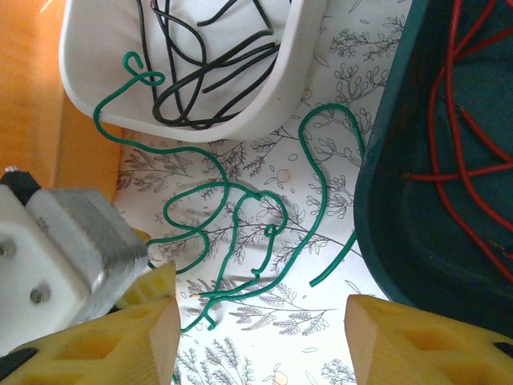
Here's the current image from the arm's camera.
**Question:** Find: distance between gripper tips and the dark teal bin at (401,224). Report lengths in mm. Use a full sentence.
**Answer:** The Euclidean distance from the gripper fingertips to the dark teal bin at (401,224) is 111 mm.

